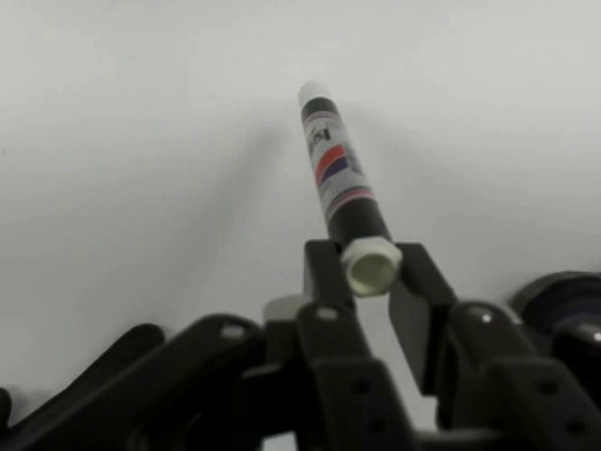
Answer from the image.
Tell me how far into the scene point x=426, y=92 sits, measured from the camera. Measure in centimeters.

around 30.3cm

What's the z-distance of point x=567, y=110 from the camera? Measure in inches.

around 11.9in

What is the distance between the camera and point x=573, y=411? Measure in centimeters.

around 9.6cm

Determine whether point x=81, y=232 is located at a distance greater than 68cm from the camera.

no

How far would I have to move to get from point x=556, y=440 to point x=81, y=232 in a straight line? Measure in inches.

around 10.5in

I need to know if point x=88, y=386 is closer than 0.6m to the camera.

yes

